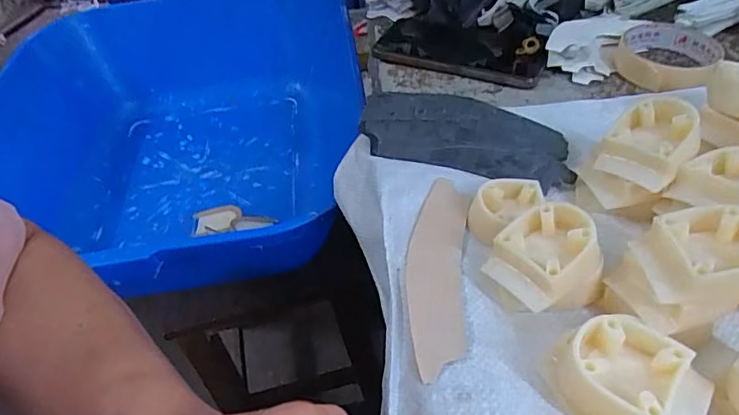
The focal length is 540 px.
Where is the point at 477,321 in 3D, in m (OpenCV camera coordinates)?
(0.063, 0.066, 0.310)

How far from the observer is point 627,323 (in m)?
0.263

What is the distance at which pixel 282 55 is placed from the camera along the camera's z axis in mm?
941

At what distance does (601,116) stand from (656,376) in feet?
0.846

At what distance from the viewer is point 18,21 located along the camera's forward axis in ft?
7.225

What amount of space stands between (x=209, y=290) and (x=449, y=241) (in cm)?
40.4

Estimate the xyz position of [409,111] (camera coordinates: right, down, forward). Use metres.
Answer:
(0.032, -0.078, 0.437)

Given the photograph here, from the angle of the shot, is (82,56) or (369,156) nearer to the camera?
(369,156)

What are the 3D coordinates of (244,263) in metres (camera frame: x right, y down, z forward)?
(-0.134, 0.060, 0.576)

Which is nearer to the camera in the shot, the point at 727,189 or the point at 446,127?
the point at 727,189

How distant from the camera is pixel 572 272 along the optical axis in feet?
0.962

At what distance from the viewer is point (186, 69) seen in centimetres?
96.0

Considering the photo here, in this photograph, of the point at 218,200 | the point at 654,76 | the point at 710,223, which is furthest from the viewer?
the point at 218,200

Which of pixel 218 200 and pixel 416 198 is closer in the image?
pixel 416 198

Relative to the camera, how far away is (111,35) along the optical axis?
909mm

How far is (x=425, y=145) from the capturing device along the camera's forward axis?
16.38 inches

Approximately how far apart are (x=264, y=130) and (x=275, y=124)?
29 millimetres

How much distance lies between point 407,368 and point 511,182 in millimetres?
149

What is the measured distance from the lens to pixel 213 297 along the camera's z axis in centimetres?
66.0

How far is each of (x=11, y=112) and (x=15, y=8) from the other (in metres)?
1.762

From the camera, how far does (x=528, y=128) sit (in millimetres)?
425

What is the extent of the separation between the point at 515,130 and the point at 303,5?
1.884 ft

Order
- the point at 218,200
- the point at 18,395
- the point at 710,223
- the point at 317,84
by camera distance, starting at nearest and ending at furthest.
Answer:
the point at 18,395 → the point at 710,223 → the point at 218,200 → the point at 317,84
